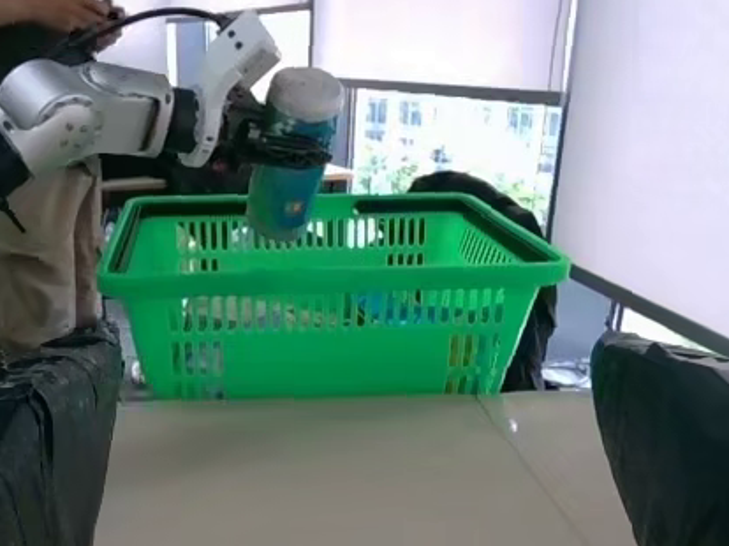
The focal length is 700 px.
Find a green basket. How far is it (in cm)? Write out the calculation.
Location: (233, 321)
Edge pixels: (119, 299), (536, 293)
Apparent span = √((536 - 119)² + (299 - 293)²) = 417 px
Physical span ≈ 35.4 cm
Distance from the camera = focal length × physical span / apparent span = 700 × 35.4 / 417 = 59.4 cm
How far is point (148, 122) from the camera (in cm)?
49.9
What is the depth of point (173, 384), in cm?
61.5
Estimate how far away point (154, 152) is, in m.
0.53
